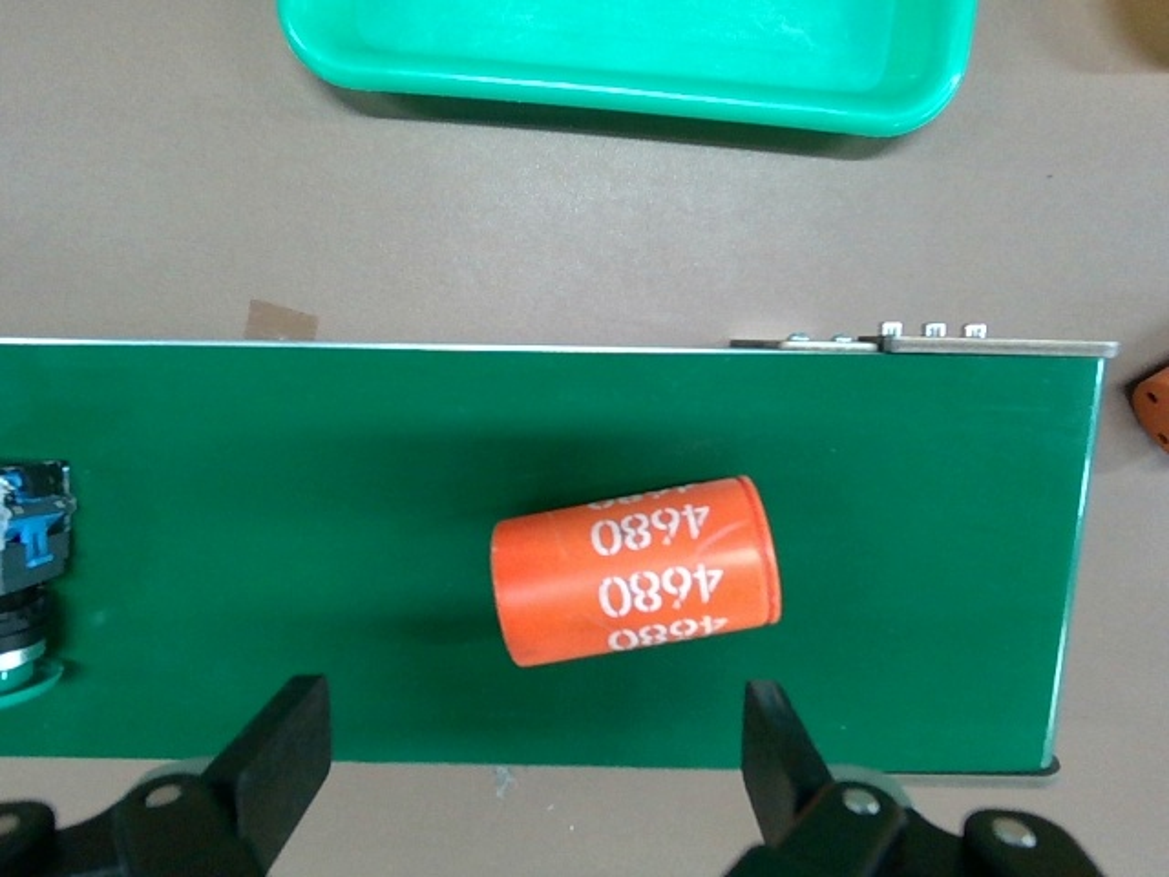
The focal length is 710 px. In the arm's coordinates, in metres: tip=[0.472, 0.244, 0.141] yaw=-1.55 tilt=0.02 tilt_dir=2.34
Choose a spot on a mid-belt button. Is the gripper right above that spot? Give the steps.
Mid-belt button: at (28, 576)
Going straight down, the gripper lands at: (551, 635)
Gap right in the picture ≈ -0.170 m
Gap up in the picture ≈ 0.011 m
Picture right, in the arm's axes = (cos(yaw), sin(yaw)) = (cos(-1.55), sin(-1.55)) = (0.021, -1.000)
Picture up, in the arm's axes = (-sin(yaw), cos(yaw)) = (1.000, 0.021)
Move = gap right · picture right + gap up · picture up = -0.170 · (0.021, -1.000) + 0.011 · (1.000, 0.021) = (0.007, 0.170) m
New position = tip + move = (0.472, 0.244) + (0.007, 0.170) = (0.479, 0.414) m
Length of the move = √(0.007² + 0.170²) = 0.170 m
Lined up (within 0.02 m)? 0.170 ≥ 0.02, so no
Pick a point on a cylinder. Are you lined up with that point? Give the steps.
Cylinder: at (638, 594)
Going straight down, the gripper lands at: (551, 635)
Gap right in the picture ≈ 0.024 m
Gap up in the picture ≈ 0.012 m
Picture right, in the arm's axes = (cos(yaw), sin(yaw)) = (cos(-1.55), sin(-1.55)) = (0.021, -1.000)
Picture up, in the arm's axes = (-sin(yaw), cos(yaw)) = (1.000, 0.021)
Move = gap right · picture right + gap up · picture up = 0.024 · (0.021, -1.000) + 0.012 · (1.000, 0.021) = (0.013, -0.024) m
New position = tip + move = (0.472, 0.244) + (0.013, -0.024) = (0.485, 0.220) m
Length of the move = √(0.013² + (-0.024)²) = 0.027 m
Lined up (within 0.02 m)? 0.027 ≥ 0.02, so no
